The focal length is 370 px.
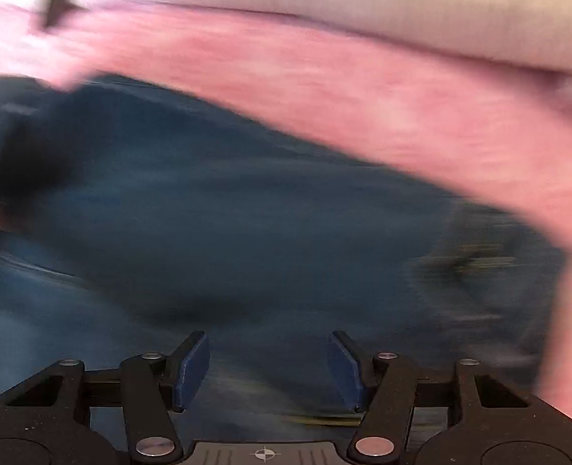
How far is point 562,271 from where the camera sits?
234 mm

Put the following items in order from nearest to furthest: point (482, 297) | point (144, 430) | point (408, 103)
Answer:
1. point (144, 430)
2. point (482, 297)
3. point (408, 103)

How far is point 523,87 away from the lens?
0.352 meters

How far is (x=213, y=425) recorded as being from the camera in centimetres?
17.8

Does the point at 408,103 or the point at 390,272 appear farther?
the point at 408,103

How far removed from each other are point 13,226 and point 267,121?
0.749 feet

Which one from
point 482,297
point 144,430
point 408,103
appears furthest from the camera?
point 408,103

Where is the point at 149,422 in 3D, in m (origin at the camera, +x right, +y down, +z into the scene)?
(-0.025, 0.036, 0.061)

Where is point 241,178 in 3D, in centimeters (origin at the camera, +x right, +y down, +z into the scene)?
(-3.1, -3.8, 26.3)

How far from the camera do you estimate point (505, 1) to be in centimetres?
31.7

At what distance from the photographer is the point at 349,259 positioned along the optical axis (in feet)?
0.756

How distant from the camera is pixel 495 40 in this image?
1.184ft

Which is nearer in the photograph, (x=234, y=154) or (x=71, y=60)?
(x=234, y=154)

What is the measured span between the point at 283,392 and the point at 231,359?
1.36 inches

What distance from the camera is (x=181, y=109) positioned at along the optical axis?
0.305m

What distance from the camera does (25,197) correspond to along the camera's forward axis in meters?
0.259

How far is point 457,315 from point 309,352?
9.8 centimetres

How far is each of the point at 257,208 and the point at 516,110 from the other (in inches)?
11.76

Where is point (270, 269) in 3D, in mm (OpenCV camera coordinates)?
(-9, 22, 227)

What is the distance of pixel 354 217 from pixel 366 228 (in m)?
0.011

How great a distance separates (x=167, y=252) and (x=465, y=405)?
0.204 m

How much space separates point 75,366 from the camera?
0.077 meters

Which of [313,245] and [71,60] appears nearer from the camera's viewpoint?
[313,245]
